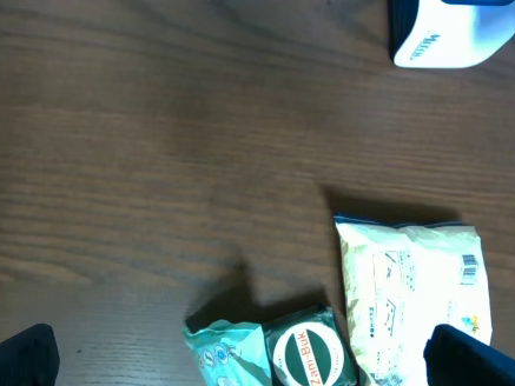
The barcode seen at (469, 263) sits 26.6 cm from the gripper's fingertips.
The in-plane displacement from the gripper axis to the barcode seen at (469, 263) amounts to 17.8 cm right and 9.2 cm down.
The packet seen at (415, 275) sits 22.2 cm from the gripper's fingertips.
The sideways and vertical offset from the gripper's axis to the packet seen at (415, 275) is 12.8 cm right and 9.0 cm down.
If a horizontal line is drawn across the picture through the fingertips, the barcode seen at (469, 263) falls above it.
